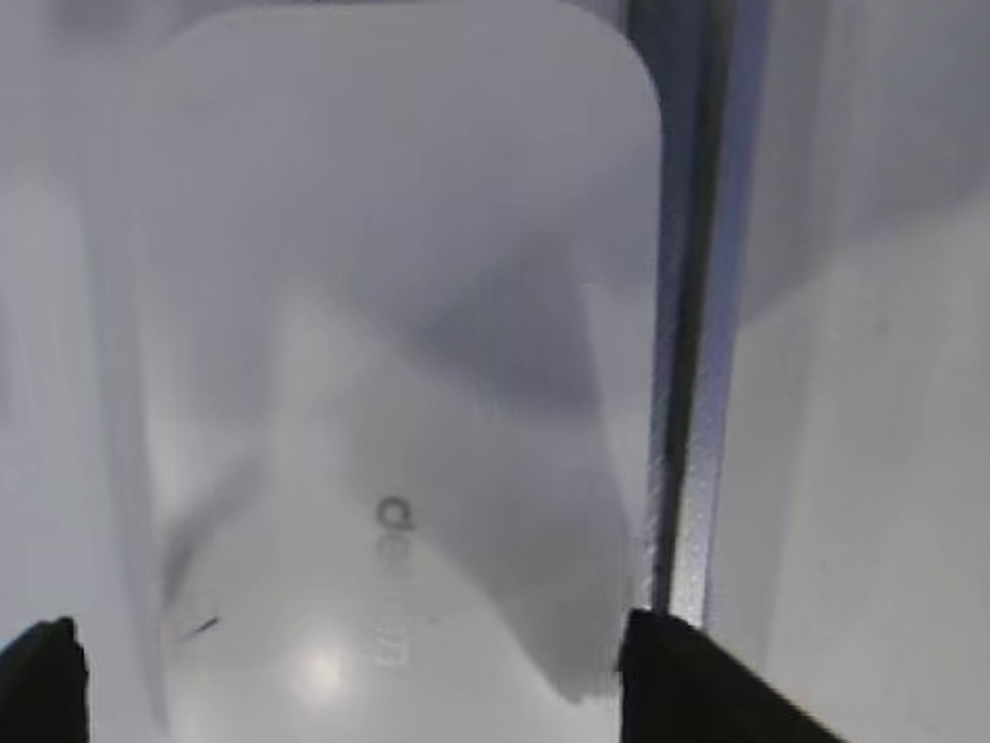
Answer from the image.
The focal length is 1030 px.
1. Give me the range from the camera to the eraser. I need it in centimetres.
About 13.4 cm.
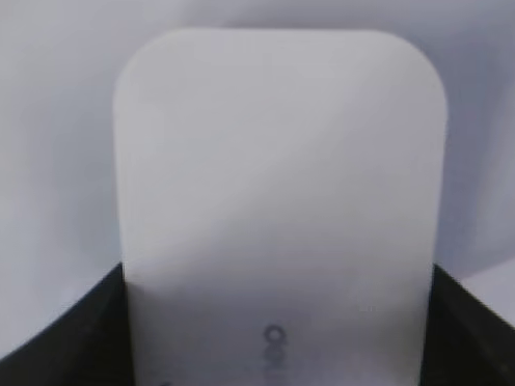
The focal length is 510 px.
2. Give me the range from the camera to the eraser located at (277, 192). I need it in centimetres.
About 9.8 cm.
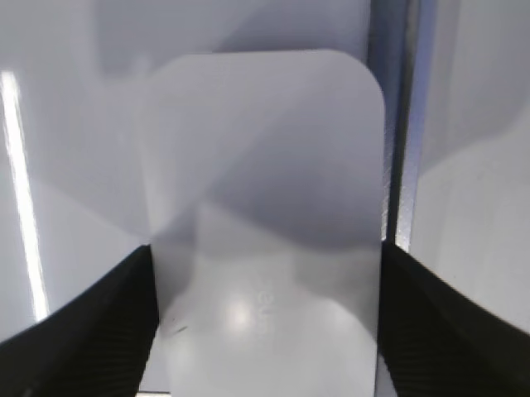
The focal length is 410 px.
3. Give me the range from the camera to the eraser located at (266, 165). I need it in centimetres.
About 10.3 cm.
